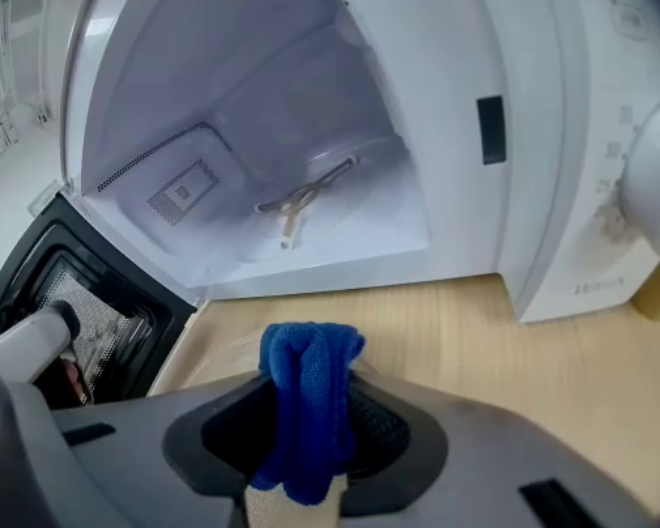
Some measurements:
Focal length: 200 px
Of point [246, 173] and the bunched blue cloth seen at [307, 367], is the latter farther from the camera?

Nope.

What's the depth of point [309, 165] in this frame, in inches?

13.0 inches or so.

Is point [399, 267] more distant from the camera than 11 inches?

Nope.

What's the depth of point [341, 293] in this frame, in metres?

I'd say 0.169 metres.

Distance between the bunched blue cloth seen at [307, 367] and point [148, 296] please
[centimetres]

Roughly 23.9 centimetres.

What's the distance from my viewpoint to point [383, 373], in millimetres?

The camera is 111 millimetres from point [383, 373].

